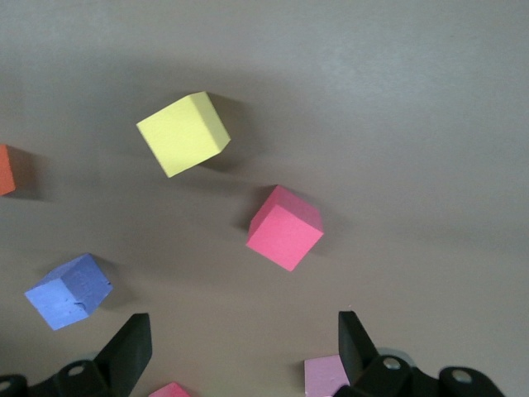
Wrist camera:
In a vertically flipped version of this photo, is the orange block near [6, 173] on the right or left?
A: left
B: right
A: left
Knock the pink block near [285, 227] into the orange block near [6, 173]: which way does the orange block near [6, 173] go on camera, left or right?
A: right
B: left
B: left
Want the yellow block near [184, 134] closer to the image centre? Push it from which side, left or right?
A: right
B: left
B: left
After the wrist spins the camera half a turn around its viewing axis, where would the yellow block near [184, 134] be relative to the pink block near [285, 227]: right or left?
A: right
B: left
A: right
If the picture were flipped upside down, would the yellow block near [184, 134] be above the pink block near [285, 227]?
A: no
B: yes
A: no
